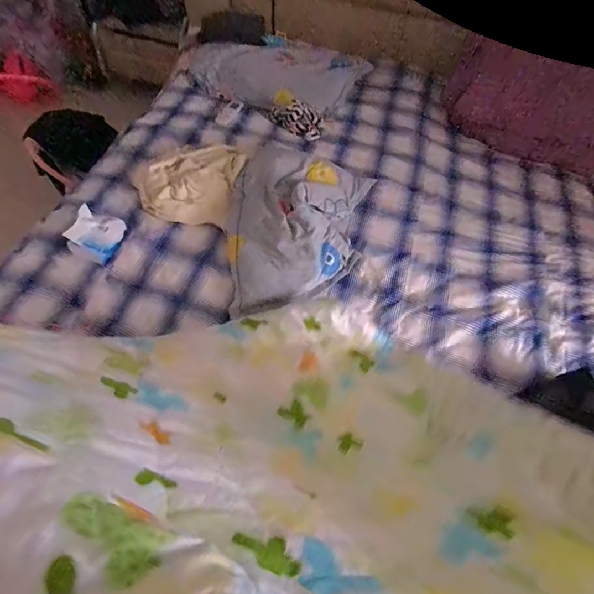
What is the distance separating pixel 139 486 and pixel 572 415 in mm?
932

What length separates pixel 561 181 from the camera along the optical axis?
1.45 metres

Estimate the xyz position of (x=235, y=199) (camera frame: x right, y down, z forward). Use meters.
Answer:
(-0.182, -0.291, 1.147)

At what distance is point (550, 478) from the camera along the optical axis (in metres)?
0.56

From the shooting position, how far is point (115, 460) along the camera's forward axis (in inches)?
16.54

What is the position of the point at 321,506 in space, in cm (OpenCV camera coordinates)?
(3.1, 26.6, 48.9)

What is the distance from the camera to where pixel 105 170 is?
4.005ft

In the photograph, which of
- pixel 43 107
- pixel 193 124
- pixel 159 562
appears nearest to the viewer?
pixel 159 562

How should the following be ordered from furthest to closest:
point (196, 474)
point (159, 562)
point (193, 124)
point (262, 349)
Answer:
point (193, 124), point (262, 349), point (196, 474), point (159, 562)

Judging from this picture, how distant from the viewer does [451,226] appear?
123.0cm

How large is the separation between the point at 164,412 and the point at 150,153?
0.95m

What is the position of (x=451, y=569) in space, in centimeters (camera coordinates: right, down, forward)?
(16.0, 28.3, 39.9)

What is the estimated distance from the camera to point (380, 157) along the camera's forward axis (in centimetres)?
141.2

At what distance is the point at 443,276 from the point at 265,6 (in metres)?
1.49

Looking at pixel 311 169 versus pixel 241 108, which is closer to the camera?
pixel 311 169

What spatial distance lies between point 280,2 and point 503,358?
175.2cm

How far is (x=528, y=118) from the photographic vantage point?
1433 mm

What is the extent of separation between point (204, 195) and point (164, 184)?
4.79 inches

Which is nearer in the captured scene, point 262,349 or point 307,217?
point 262,349

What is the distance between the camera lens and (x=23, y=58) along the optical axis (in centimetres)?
193.1

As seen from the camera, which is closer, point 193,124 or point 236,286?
point 236,286

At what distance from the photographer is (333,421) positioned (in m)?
0.72

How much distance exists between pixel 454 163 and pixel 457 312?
0.68m
